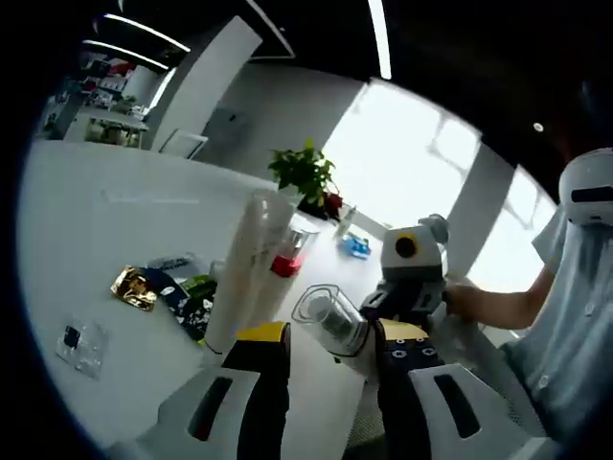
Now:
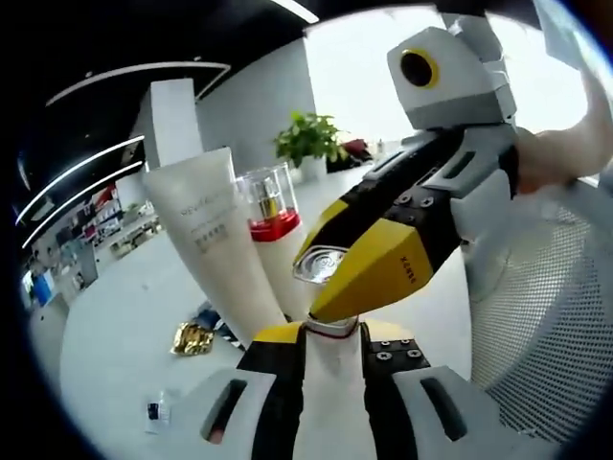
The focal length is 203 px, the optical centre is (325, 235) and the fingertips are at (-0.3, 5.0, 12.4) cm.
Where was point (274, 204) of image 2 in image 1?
[296, 252]
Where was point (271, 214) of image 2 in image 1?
[289, 257]
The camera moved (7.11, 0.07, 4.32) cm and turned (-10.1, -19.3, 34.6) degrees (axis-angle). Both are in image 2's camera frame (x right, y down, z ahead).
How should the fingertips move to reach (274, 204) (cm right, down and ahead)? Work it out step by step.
Same point in image 1: (296, 252)
Lens distortion: small
With the camera's turn undone = (296, 252) rotated by (10.1, 19.3, -34.6) degrees = (365, 211)
Parallax in x = 365 - 274 = 91 px
Pixels from centre = 365 - 325 = 40 px
Depth = (focal length * move right - pixels from centre * move ahead) / parallax = (203 * 7.11 - 40 * 4.32) / 91 = (1443.33 - 172.8) / 91 = 1270.53 / 91 = 14.0 cm
Right of the camera ≈ -3.7 cm
Down from the camera ≈ -2.2 cm
From the fingertips = (right, down, depth) - fingertips = (-3.7, -2.2, 14.0) - (-0.3, 5.0, 12.4) = (-3.4, -7.2, 1.6) cm
If I closed now, would that point be between the fingertips? no
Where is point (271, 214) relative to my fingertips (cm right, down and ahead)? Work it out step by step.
Same point in image 1: (289, 257)
Lens distortion: small
With the camera's turn undone = (289, 257) rotated by (10.1, 19.3, -34.6) degrees = (362, 219)
Parallax in x = 362 - 271 = 91 px
Pixels from centre = 362 - 325 = 37 px
Depth = (focal length * move right - pixels from centre * move ahead) / parallax = (203 * 7.11 - 37 * 4.32) / 91 = (1443.33 - 159.84) / 91 = 1283.49 / 91 = 14.1 cm
Right of the camera ≈ -3.9 cm
Down from the camera ≈ -1.5 cm
From the fingertips = (right, down, depth) - fingertips = (-3.9, -1.5, 14.1) - (-0.3, 5.0, 12.4) = (-3.6, -6.5, 1.7) cm
If I closed now, would that point be between the fingertips? no
